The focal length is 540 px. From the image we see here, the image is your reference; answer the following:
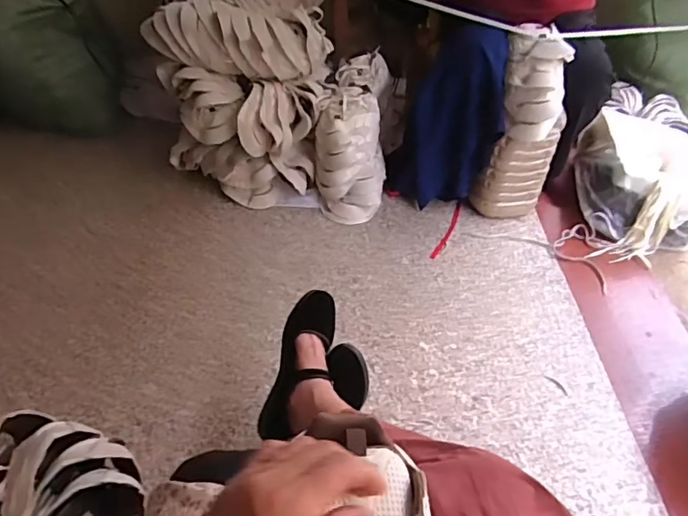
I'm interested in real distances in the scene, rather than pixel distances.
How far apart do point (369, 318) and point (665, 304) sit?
68.1cm

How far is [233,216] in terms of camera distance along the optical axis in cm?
136.9

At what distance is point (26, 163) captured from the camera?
1516 millimetres

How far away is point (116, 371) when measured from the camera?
1.003 metres

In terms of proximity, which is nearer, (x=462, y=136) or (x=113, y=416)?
(x=113, y=416)

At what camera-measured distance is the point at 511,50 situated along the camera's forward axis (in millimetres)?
1212

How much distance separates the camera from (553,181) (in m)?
1.485

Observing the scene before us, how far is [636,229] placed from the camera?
133.5cm

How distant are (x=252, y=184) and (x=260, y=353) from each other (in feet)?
1.696

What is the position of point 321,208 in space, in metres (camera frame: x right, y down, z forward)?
(-0.059, -0.128, 1.395)

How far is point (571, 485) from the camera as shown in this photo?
0.876 meters

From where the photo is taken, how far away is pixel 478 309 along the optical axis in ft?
3.830

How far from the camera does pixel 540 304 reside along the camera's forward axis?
3.893 ft

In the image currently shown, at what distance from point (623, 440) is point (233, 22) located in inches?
45.97

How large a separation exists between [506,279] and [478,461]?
839 millimetres

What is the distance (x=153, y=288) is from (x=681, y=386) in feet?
3.547

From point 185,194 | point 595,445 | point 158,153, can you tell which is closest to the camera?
point 595,445

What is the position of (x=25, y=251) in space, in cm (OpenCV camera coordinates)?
(-73.6, -1.6, 125.1)

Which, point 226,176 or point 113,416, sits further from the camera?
point 226,176

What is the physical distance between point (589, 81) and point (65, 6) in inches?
55.82

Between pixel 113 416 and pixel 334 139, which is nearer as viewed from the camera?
pixel 113 416

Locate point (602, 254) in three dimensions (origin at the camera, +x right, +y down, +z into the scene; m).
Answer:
(0.641, -0.008, 1.342)

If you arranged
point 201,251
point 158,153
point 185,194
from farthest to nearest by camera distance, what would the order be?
point 158,153
point 185,194
point 201,251
